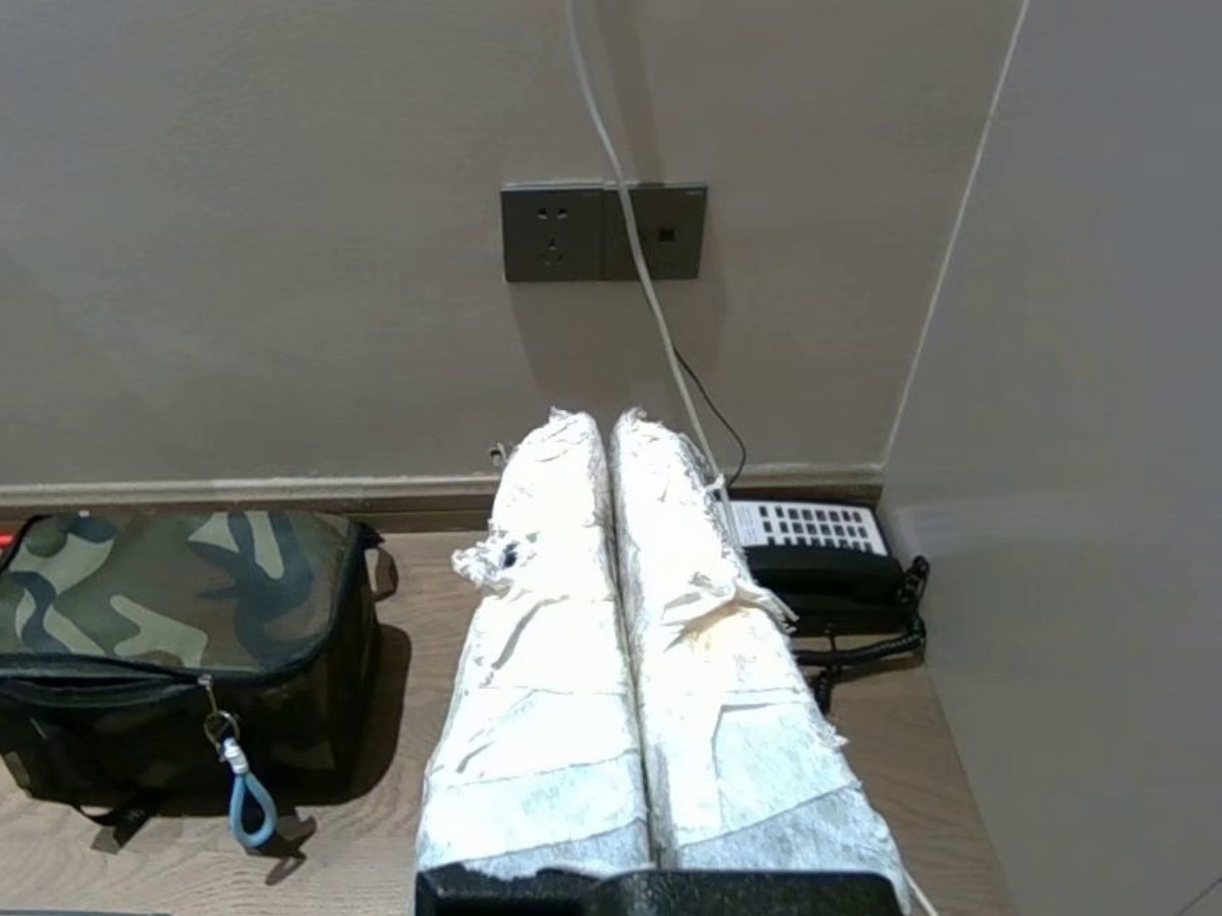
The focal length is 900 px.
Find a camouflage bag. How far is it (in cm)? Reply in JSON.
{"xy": [157, 618], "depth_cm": 73.1}
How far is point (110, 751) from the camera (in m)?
0.73
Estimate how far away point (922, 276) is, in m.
0.82
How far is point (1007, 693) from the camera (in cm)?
72.1
